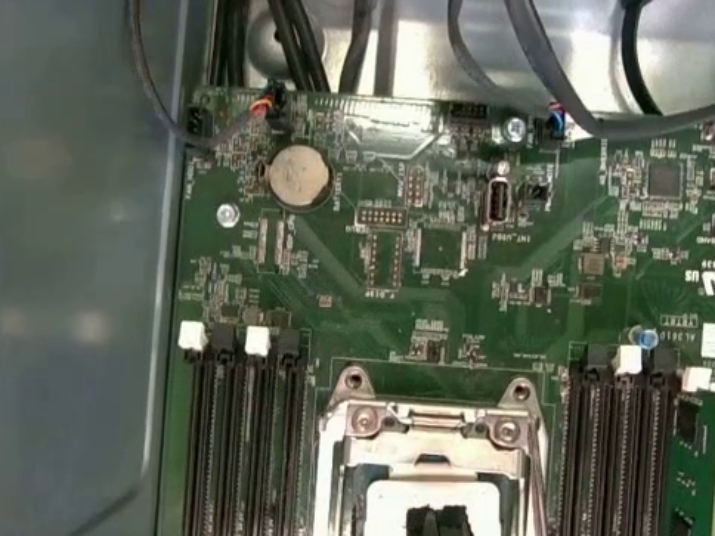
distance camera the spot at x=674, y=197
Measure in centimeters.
Around 19.1 centimeters
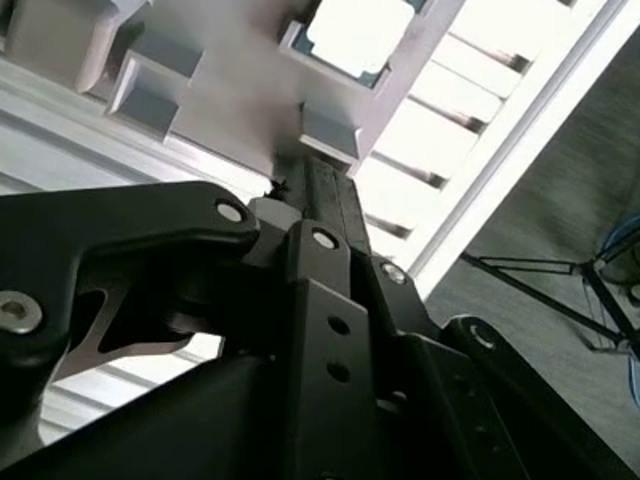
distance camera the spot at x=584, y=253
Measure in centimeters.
Around 144.8 centimeters
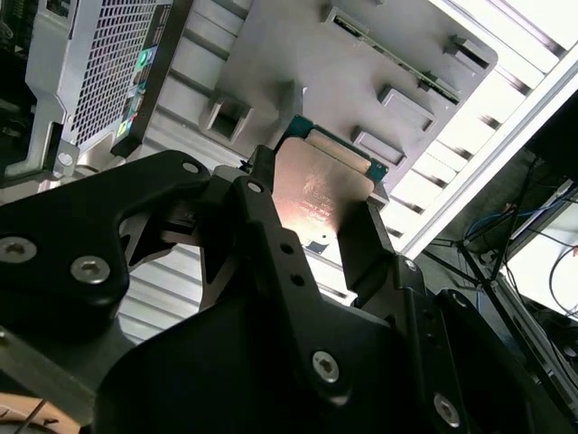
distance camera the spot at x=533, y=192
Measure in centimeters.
Around 129.0 centimeters
